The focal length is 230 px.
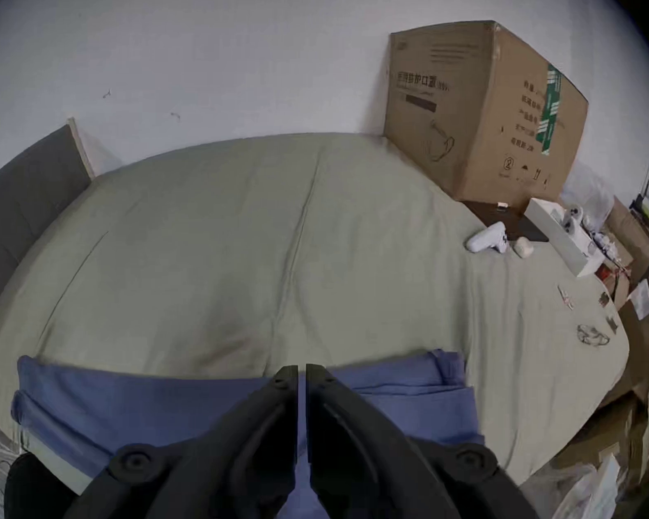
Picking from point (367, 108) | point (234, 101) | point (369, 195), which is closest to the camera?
point (369, 195)

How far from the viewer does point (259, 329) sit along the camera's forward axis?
0.858 ft

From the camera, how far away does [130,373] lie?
0.633 feet

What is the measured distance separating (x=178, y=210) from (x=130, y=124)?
78.7 centimetres

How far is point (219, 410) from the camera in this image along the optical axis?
185 millimetres

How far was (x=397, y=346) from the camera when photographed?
0.850 feet

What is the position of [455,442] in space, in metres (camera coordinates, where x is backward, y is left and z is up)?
(-0.167, -0.142, -0.182)

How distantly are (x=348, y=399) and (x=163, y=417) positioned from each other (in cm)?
22.7

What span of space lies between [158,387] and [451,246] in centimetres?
50.9

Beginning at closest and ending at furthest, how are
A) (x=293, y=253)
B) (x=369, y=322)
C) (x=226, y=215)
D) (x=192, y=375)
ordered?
(x=192, y=375) < (x=369, y=322) < (x=293, y=253) < (x=226, y=215)

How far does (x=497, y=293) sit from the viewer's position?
0.331 metres

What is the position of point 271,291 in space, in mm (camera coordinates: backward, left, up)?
(-304, 70, -43)

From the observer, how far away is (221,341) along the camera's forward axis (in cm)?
24.5

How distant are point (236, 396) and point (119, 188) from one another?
803 mm

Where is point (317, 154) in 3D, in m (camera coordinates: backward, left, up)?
(-0.692, 0.018, 0.330)

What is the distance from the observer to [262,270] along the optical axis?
0.329 meters

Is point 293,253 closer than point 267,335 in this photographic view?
No

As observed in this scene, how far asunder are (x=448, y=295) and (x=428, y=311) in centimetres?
5.2

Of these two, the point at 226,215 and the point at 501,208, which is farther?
the point at 501,208

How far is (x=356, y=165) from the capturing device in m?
0.645

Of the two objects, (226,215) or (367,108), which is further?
(367,108)

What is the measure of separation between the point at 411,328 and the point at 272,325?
17.5 centimetres

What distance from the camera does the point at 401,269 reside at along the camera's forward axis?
35.1cm
